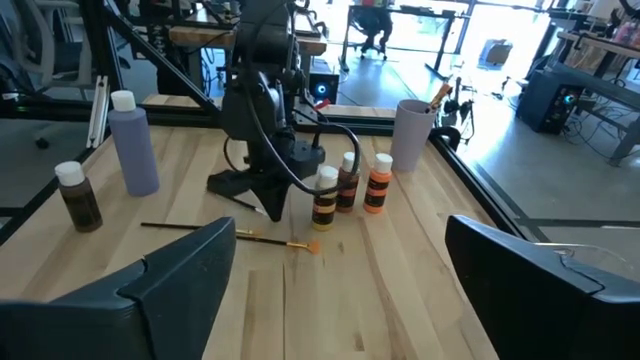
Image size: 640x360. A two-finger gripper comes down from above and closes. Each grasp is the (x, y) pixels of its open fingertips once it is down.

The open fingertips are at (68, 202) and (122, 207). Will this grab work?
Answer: No

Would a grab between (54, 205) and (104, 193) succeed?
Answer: No

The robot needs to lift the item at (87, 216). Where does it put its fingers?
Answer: [[50, 193], [98, 180]]

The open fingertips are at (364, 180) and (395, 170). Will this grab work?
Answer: Yes

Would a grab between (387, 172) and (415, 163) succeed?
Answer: No

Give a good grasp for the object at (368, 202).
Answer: [[364, 171], [396, 179]]

